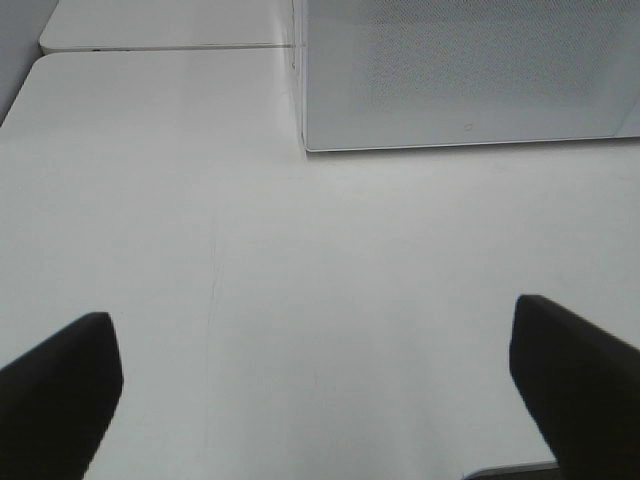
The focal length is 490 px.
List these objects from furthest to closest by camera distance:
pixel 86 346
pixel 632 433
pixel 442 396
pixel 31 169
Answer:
1. pixel 31 169
2. pixel 442 396
3. pixel 86 346
4. pixel 632 433

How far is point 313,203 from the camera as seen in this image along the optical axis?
0.517 meters

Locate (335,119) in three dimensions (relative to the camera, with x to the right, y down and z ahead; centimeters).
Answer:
(1.8, -10.2, 51.2)

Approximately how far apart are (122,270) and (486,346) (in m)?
0.328

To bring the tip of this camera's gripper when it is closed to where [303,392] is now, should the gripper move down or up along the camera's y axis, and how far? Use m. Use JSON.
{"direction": "down", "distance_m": 0.103}

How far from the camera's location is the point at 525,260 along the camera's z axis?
471mm

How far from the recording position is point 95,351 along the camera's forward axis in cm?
10.8

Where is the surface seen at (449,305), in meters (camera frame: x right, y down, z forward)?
(0.116, 0.077, 0.438)

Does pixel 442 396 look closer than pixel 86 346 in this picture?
No

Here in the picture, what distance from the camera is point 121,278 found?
17.75 inches

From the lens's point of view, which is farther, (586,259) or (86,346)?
(586,259)

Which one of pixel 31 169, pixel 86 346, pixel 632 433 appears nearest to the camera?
pixel 632 433

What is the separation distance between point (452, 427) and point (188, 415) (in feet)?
0.643

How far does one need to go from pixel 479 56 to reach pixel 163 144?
1.166 ft

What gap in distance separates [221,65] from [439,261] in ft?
1.370

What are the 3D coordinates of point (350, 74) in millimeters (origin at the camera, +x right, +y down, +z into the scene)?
(31, -138, 474)

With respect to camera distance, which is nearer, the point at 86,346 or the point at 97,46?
the point at 86,346

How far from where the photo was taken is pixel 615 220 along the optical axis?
0.506 metres

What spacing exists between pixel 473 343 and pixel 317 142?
0.851 ft

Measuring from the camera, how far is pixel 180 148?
572 millimetres

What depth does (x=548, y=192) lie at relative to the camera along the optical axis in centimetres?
53.3

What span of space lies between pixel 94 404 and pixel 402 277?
371 millimetres

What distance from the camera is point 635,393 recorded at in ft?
0.260

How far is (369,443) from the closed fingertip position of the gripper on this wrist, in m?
0.275

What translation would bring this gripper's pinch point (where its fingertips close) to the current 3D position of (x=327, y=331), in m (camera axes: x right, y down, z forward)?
(0.008, 0.064, 0.298)

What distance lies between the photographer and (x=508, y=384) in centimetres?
39.1

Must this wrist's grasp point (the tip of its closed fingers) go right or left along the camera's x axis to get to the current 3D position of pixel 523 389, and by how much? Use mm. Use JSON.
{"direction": "right", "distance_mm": 48}
